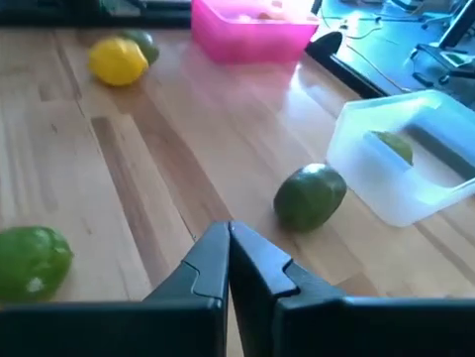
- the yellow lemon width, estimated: 60 mm
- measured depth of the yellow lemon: 371 mm
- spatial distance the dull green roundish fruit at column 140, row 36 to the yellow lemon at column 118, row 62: 69 mm
